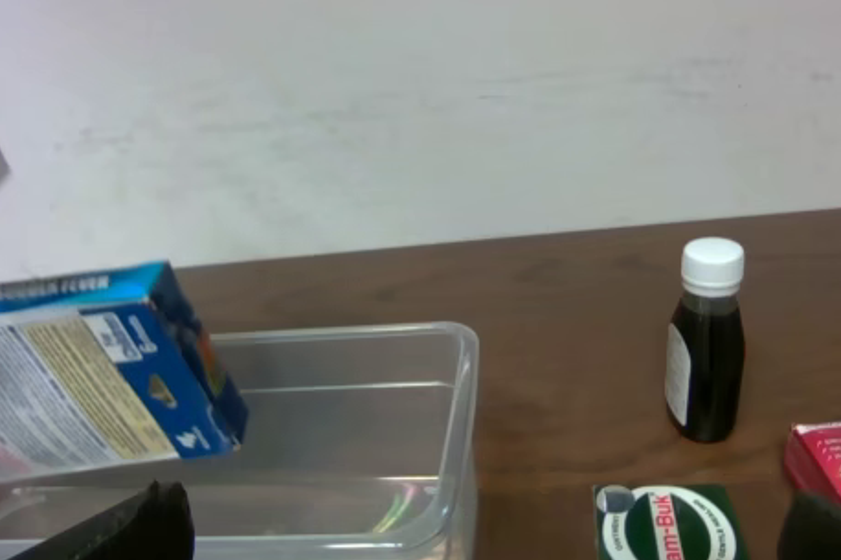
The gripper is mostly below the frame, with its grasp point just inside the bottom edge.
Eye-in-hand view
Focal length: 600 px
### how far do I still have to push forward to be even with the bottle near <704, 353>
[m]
0.203 m

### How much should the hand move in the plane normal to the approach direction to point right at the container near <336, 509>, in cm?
left by 8.2 cm, down by 16.0 cm

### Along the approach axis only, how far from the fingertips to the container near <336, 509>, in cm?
18.1 cm

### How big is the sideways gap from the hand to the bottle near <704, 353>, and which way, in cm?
right by 11.3 cm

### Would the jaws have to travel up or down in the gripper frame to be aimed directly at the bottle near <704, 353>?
down

